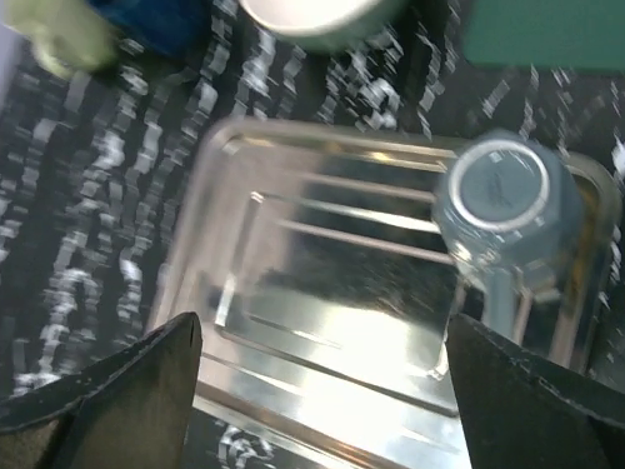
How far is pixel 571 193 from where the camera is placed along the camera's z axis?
239 mm

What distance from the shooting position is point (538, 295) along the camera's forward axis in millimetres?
322

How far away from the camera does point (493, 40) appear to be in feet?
1.243

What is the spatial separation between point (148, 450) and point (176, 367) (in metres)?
0.023

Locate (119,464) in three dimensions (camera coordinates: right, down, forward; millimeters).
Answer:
(-36, 43, 89)

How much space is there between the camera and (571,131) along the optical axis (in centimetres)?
34.0

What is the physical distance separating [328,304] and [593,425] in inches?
12.90

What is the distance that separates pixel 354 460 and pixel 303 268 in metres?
0.154

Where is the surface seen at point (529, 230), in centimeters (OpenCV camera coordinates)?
(10.5, -0.2, 23.3)

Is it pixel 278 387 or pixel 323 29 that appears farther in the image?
pixel 278 387

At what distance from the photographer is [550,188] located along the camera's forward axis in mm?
233

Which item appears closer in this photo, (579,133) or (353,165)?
(579,133)

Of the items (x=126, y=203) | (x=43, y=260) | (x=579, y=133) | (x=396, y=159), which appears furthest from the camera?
(x=43, y=260)

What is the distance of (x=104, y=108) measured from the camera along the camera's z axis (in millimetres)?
558

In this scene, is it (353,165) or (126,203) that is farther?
(126,203)

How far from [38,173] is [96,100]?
113 millimetres

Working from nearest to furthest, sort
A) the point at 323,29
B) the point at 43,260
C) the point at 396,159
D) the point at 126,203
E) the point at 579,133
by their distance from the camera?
the point at 579,133 < the point at 323,29 < the point at 396,159 < the point at 126,203 < the point at 43,260

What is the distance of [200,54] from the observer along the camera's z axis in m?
0.512

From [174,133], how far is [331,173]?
0.186 meters

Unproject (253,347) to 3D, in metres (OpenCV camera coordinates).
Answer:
(-0.050, 0.095, 0.411)

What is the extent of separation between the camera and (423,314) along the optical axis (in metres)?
0.355

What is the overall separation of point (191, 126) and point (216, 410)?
272 mm

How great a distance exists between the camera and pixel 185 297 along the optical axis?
450 millimetres
